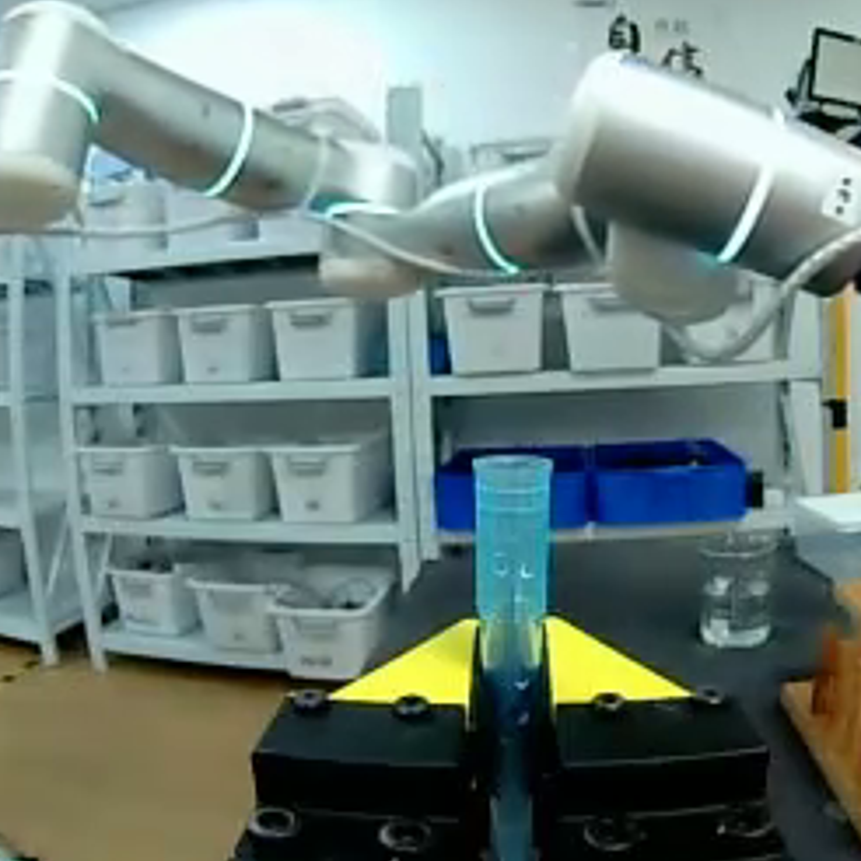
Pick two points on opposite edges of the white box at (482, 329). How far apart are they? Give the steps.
Real size ≈ 25.4 cm
Opposite edges: (446, 329), (540, 329)
Size in the image = 540 − 446 = 94 px
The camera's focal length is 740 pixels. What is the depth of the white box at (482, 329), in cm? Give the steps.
Distance = focal length × real size / size in the image = 740 × 25.4 / 94 = 200.0 cm
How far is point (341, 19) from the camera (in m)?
2.616
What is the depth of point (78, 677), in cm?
198.9
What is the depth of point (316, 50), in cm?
261.8
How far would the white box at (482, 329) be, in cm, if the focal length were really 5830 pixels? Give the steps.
Distance = focal length × real size / size in the image = 5830 × 25.4 / 94 = 1575.3 cm
